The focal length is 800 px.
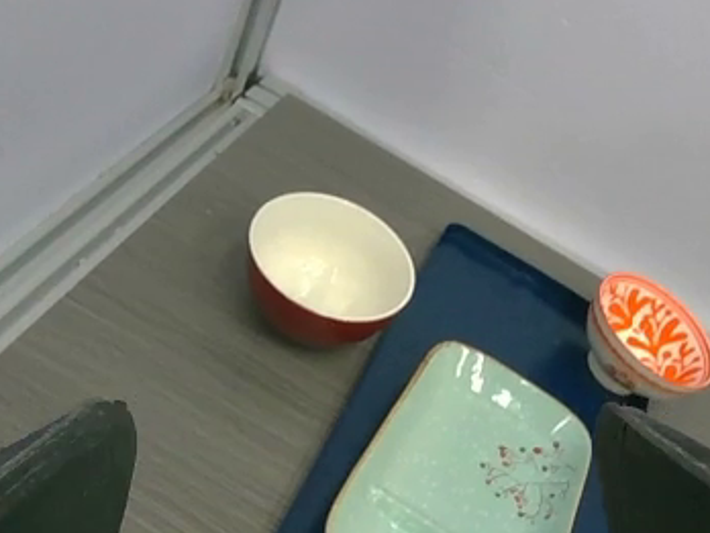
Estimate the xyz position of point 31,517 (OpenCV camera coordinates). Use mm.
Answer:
(-43, 33, 105)

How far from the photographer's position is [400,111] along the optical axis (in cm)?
76.6

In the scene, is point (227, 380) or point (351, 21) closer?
point (227, 380)

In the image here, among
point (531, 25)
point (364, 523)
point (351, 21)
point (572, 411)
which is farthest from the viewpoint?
point (351, 21)

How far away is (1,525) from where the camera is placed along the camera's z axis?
96 millimetres

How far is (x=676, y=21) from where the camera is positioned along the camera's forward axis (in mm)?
637

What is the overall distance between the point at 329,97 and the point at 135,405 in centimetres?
41.1

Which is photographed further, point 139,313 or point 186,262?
point 186,262

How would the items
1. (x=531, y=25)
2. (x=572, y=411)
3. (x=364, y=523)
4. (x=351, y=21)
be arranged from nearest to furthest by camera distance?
(x=364, y=523) → (x=572, y=411) → (x=531, y=25) → (x=351, y=21)

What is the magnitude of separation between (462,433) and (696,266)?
34.2cm

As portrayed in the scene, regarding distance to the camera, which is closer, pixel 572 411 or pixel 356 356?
pixel 356 356

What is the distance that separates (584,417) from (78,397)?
36.3 cm

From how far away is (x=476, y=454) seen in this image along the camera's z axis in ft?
1.72

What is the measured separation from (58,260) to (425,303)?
26.7 cm

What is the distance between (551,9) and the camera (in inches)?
26.28

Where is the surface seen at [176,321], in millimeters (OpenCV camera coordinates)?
(-115, 36, 522)

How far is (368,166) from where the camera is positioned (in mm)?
725

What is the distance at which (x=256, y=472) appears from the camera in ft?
1.53

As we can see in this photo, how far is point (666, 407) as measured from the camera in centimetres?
64.3

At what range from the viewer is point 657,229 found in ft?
2.41

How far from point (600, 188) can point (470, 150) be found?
0.413 ft

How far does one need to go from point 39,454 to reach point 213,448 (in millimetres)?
366

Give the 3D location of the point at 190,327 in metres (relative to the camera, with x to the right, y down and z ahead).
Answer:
(-0.106, 0.040, 0.523)
